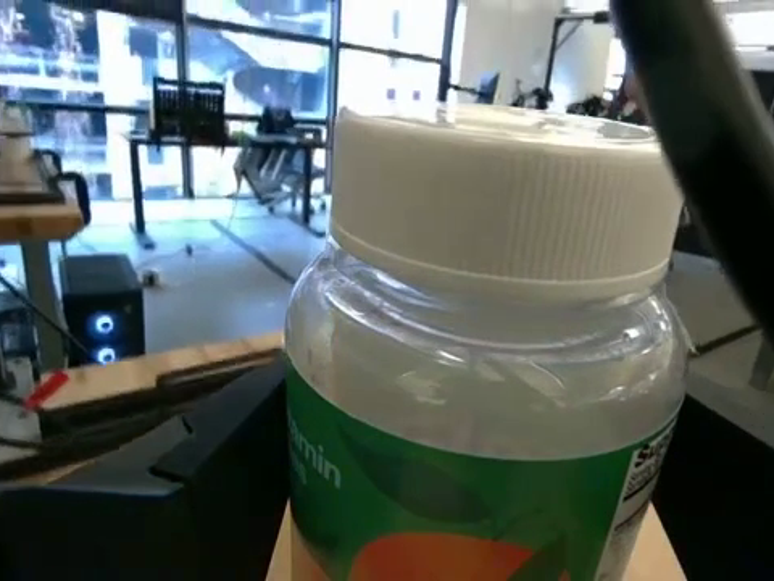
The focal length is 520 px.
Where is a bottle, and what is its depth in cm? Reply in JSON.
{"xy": [487, 346], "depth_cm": 6.0}
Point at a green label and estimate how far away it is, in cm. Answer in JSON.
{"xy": [413, 510], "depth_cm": 6.3}
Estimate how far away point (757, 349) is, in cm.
297.3
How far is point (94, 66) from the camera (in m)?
3.77
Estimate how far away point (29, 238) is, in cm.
124.6
